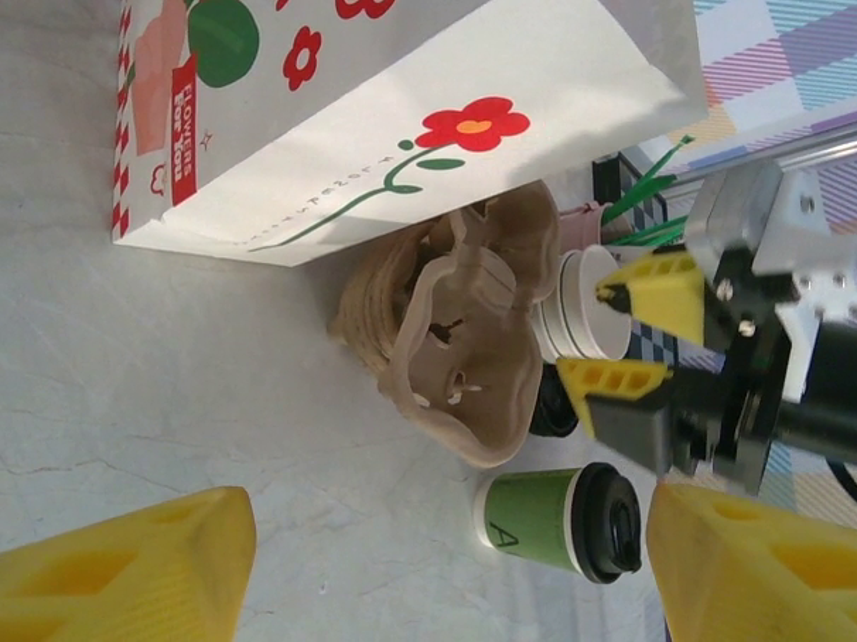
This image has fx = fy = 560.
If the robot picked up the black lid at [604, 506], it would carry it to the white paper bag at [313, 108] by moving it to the left in the frame.
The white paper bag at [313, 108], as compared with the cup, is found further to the left in the image.
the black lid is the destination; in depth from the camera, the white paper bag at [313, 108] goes farther
